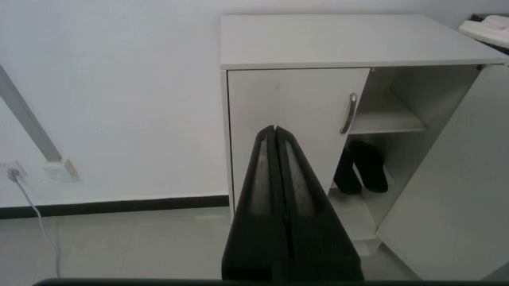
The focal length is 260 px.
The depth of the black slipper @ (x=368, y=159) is 87 cm.
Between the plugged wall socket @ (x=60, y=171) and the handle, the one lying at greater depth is the plugged wall socket.
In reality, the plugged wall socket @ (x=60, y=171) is 9 cm wide.
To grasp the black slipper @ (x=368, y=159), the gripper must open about 9 cm.
